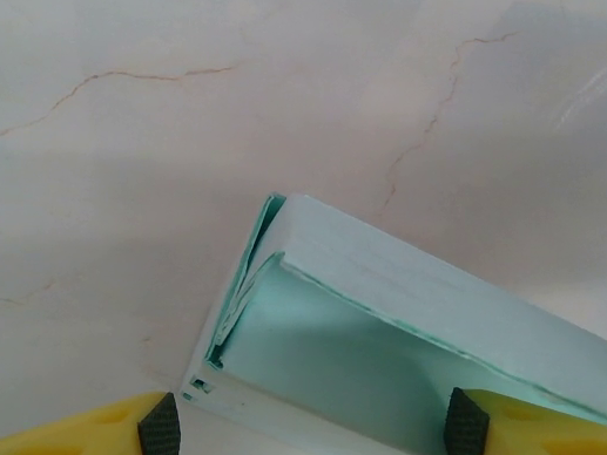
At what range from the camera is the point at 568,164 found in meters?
0.30

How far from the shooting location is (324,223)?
0.10 meters

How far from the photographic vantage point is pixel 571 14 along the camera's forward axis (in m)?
0.39

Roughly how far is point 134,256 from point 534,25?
0.35 metres

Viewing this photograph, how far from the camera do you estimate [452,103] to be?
292 millimetres

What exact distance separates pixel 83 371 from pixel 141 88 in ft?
0.44

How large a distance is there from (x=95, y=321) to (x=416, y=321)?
13.4 cm

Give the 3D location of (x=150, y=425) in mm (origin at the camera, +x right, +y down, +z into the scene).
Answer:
(-27, 35, 79)

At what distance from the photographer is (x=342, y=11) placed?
0.30 metres

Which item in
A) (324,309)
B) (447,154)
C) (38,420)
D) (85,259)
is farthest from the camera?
(447,154)

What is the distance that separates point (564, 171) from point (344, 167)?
0.16 meters

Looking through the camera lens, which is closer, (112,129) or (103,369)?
(103,369)

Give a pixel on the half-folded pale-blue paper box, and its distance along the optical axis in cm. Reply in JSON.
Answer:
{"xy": [399, 313], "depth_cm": 8.8}

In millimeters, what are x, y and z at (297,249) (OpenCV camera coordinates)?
(-1, 4, 87)

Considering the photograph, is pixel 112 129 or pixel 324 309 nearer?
pixel 324 309

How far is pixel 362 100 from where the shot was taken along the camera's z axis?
0.27 meters

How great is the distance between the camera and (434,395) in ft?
0.34

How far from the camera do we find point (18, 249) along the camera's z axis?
0.582 feet
